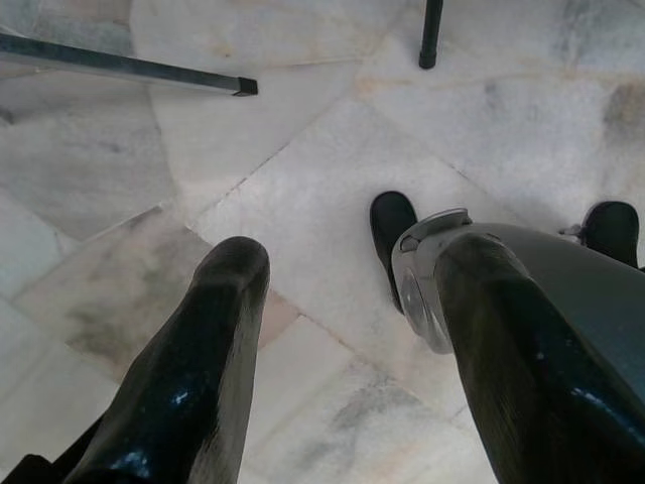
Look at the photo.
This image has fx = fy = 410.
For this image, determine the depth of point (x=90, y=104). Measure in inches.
Close to 23.9 inches.
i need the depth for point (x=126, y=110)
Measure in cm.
It's about 60.5 centimeters away.
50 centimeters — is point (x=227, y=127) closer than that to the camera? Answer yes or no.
No
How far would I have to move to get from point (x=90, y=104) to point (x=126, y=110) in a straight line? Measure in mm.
57 millimeters
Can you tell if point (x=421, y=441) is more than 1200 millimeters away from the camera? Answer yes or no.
No
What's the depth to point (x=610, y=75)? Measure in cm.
55.8 centimeters, roughly.
